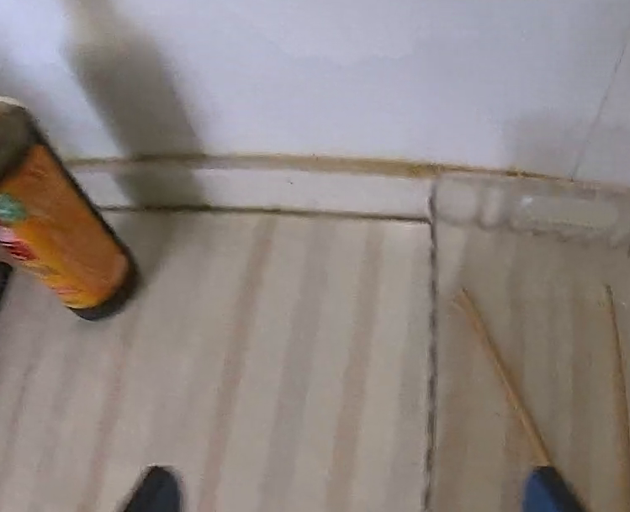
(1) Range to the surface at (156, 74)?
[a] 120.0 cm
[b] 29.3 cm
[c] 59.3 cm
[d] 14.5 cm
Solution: [b] 29.3 cm
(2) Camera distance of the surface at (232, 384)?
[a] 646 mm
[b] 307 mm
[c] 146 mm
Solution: [b] 307 mm
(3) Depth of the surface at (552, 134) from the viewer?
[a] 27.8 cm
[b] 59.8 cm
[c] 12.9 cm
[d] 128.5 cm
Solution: [a] 27.8 cm
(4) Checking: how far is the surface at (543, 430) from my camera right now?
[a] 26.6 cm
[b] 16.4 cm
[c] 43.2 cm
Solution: [a] 26.6 cm
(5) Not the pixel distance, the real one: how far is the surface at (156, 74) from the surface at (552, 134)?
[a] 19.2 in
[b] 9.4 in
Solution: [b] 9.4 in
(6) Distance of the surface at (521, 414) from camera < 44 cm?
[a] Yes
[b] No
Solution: [a] Yes
